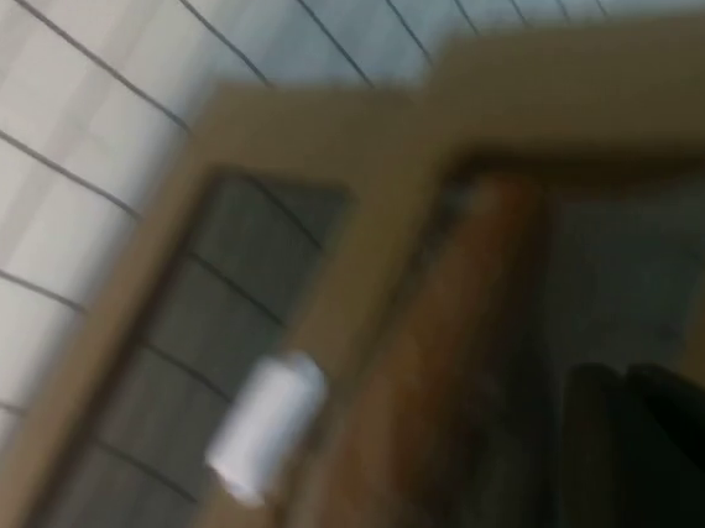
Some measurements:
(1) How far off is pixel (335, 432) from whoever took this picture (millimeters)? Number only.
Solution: 233
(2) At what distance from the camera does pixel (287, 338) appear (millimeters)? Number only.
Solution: 263
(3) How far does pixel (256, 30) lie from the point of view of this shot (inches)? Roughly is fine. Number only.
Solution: 16
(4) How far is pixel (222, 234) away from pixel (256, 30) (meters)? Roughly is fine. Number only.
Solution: 0.14
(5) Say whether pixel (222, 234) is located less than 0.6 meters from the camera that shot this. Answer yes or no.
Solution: Yes
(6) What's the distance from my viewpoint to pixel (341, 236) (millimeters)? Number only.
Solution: 272
